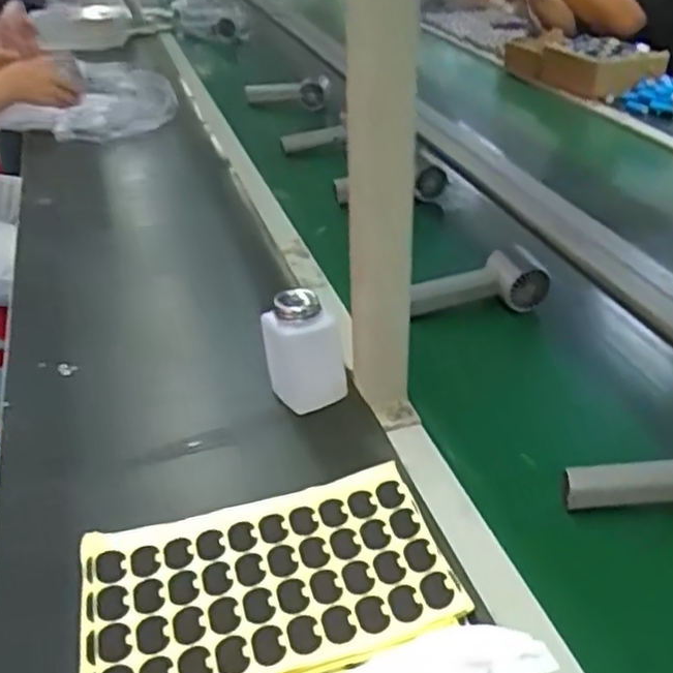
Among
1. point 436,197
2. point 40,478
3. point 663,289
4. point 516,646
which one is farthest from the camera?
point 436,197

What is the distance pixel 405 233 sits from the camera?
57.8cm

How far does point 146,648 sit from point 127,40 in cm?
191.1

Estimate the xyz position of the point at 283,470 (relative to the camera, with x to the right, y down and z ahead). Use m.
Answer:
(-0.044, 0.117, 0.643)

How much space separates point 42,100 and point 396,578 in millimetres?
1244

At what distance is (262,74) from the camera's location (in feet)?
5.68

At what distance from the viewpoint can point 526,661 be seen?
41.4 centimetres

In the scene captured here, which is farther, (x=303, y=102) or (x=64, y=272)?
(x=303, y=102)

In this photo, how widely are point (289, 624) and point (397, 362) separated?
0.860ft

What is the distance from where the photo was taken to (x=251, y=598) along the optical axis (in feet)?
1.57

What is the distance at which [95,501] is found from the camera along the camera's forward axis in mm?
642

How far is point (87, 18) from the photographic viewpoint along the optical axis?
80.17 inches

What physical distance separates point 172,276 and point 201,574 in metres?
0.78

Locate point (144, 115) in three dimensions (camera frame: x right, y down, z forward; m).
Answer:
(-0.356, -0.411, 1.536)

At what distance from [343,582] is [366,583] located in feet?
0.05

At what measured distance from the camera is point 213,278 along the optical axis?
1225 millimetres

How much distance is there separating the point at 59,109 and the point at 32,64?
81 millimetres

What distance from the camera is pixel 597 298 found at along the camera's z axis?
2.516 ft

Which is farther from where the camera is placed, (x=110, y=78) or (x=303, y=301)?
(x=110, y=78)

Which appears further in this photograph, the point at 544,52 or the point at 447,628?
the point at 544,52

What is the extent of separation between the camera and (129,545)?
52.8 cm

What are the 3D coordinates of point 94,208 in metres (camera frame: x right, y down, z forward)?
(-0.341, -0.177, 1.153)

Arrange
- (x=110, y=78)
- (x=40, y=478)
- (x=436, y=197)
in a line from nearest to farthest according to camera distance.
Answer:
(x=40, y=478) → (x=436, y=197) → (x=110, y=78)
